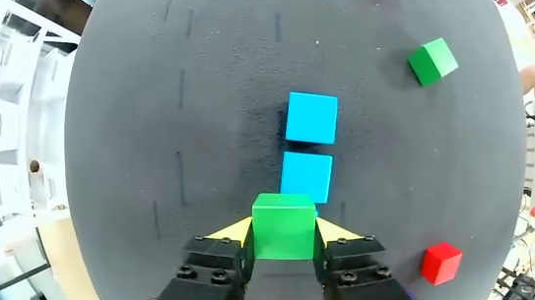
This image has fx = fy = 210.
Compute the depth of the green cube at (433, 61) in camera coordinates. Report lengths in centimeters. Answer: 12.3 centimeters
Please report the distance between the lens and the end blue cube at (311, 115). Report lengths in centimeters. Answer: 12.5 centimeters
What's the minimum gripper opening that fits around the end blue cube at (311, 115) in centimeters? Answer: 3.0 centimeters
